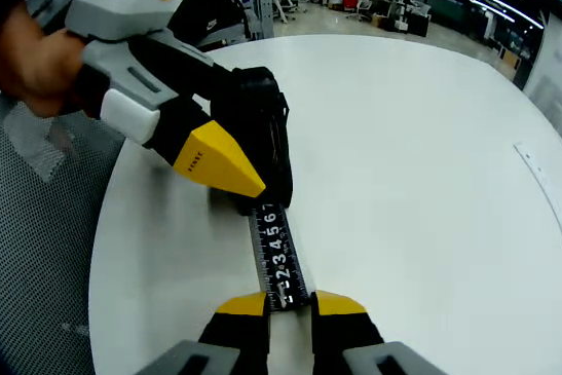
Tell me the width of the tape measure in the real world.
2.5 centimetres
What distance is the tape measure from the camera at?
12.7 centimetres
